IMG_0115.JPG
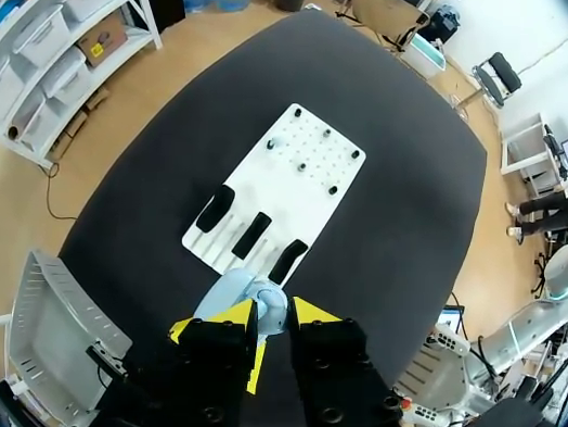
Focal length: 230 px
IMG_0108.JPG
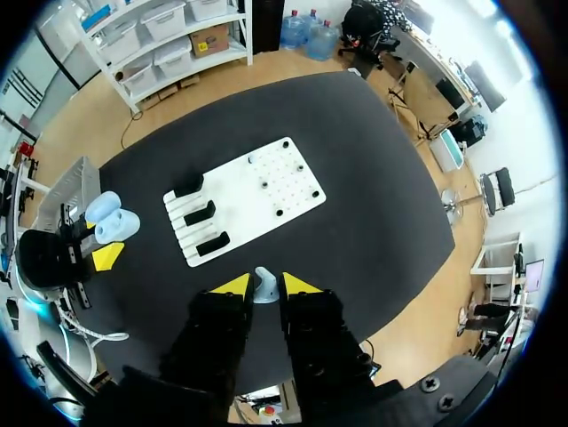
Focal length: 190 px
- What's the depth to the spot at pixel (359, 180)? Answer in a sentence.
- The distance from the camera to the spot at pixel (359, 180) is 38.4 centimeters.
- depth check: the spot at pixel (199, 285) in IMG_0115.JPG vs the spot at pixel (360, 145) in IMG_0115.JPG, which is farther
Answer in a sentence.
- Of the spot at pixel (199, 285) in IMG_0115.JPG and the spot at pixel (360, 145) in IMG_0115.JPG, the one farther from the camera is the spot at pixel (360, 145) in IMG_0115.JPG.
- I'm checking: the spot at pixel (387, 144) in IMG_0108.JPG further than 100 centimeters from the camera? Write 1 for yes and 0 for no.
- 0
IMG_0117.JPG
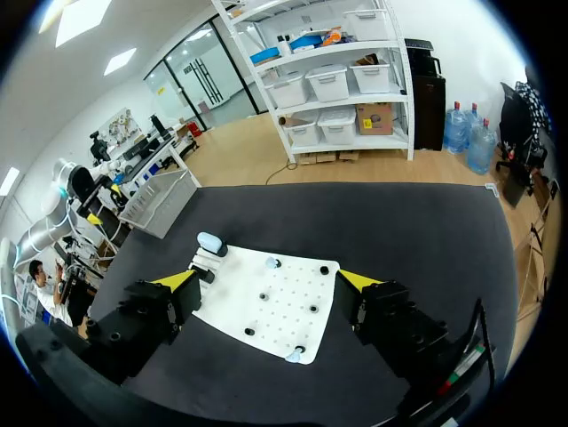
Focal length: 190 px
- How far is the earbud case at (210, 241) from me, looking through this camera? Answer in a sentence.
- Relative to the camera, the earbud case at (210, 241) sits at a depth of 32.4 centimeters.
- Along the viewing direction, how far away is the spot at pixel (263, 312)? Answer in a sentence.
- From where the picture was taken, the spot at pixel (263, 312) is about 25.2 centimeters away.
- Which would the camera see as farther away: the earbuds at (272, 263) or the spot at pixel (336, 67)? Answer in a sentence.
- Checking the earbuds at (272, 263) against the spot at pixel (336, 67), the farther from the camera turns out to be the spot at pixel (336, 67).
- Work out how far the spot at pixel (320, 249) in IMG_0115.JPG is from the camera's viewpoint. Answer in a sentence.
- Along the camera's viewing axis, the spot at pixel (320, 249) in IMG_0115.JPG is 34.4 centimeters out.
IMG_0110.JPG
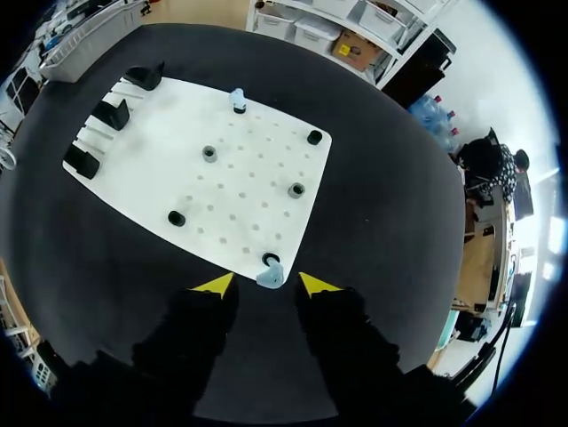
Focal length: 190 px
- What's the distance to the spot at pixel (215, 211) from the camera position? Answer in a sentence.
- From the viewpoint of this photo, the spot at pixel (215, 211) is 14.6 centimeters away.
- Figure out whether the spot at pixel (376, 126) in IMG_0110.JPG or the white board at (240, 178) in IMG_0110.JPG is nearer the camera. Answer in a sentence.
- Depth-wise, of the white board at (240, 178) in IMG_0110.JPG and the spot at pixel (376, 126) in IMG_0110.JPG, the nearer is the white board at (240, 178) in IMG_0110.JPG.
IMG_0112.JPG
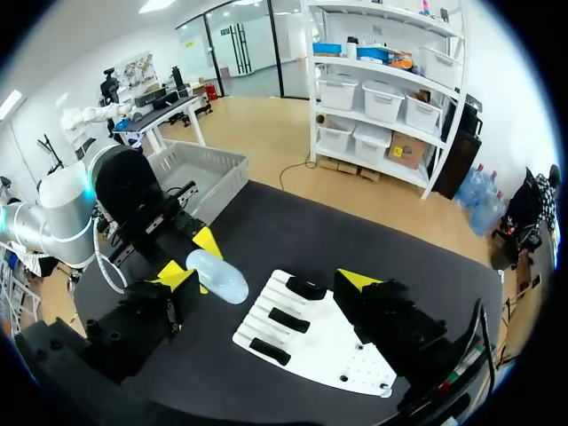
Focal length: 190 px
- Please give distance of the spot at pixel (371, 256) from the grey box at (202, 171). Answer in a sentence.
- Between the spot at pixel (371, 256) and the grey box at (202, 171), the distance is 53.8 centimeters.
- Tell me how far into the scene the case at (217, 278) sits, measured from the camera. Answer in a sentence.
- The case at (217, 278) sits 11.6 centimeters from the camera.
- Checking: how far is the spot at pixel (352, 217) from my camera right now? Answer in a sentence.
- The camera's distance to the spot at pixel (352, 217) comes out to 40.1 centimeters.
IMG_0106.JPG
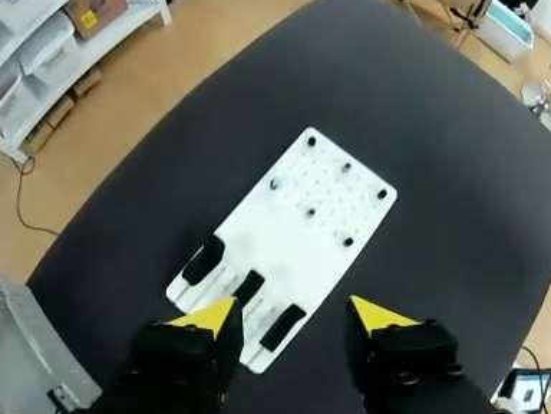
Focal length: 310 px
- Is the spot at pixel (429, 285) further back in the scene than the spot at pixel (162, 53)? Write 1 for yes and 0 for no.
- 0
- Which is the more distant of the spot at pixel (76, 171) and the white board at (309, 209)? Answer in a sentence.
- For the spot at pixel (76, 171) versus the white board at (309, 209), the deeper object is the spot at pixel (76, 171).
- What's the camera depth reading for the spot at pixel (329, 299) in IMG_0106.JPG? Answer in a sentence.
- Along the camera's viewing axis, the spot at pixel (329, 299) in IMG_0106.JPG is 36.4 centimeters out.
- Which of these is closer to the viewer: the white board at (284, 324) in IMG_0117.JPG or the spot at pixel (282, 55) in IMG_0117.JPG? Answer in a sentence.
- The white board at (284, 324) in IMG_0117.JPG and the spot at pixel (282, 55) in IMG_0117.JPG differ in depth, and the closer of them is the white board at (284, 324) in IMG_0117.JPG.
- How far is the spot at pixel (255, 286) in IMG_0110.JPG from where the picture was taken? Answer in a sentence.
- The spot at pixel (255, 286) in IMG_0110.JPG appears at a camera distance of 14.5 centimeters.
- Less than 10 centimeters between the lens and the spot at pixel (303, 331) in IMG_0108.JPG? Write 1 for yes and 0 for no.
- 1
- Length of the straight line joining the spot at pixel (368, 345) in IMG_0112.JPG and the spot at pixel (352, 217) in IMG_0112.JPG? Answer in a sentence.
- The Euclidean distance from the spot at pixel (368, 345) in IMG_0112.JPG to the spot at pixel (352, 217) in IMG_0112.JPG measures 27.9 centimeters.
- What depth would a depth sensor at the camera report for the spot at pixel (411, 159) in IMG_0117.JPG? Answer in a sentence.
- The depth of the spot at pixel (411, 159) in IMG_0117.JPG is 126.0 centimeters.
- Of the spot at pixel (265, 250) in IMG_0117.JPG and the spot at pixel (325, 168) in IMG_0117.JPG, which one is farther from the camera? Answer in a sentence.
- Of the pair the spot at pixel (325, 168) in IMG_0117.JPG and the spot at pixel (265, 250) in IMG_0117.JPG, the one farther out is the spot at pixel (325, 168) in IMG_0117.JPG.
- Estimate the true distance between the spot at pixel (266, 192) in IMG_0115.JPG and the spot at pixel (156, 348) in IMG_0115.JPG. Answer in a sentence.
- Measured in 3D, the distance from the spot at pixel (266, 192) in IMG_0115.JPG to the spot at pixel (156, 348) in IMG_0115.JPG is 30.9 centimeters.
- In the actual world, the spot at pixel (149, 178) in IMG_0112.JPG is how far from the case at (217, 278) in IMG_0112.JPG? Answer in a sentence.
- The Euclidean distance from the spot at pixel (149, 178) in IMG_0112.JPG to the case at (217, 278) in IMG_0112.JPG measures 13.0 centimeters.
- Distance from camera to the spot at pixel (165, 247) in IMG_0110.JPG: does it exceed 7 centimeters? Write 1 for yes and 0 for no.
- 1
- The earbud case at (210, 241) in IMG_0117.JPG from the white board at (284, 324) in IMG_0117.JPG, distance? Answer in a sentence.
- The distance from the earbud case at (210, 241) in IMG_0117.JPG to the white board at (284, 324) in IMG_0117.JPG is 19.1 centimeters.
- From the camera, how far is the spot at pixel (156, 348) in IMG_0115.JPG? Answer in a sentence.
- Measured from the camera, the spot at pixel (156, 348) in IMG_0115.JPG is 27.8 centimeters away.
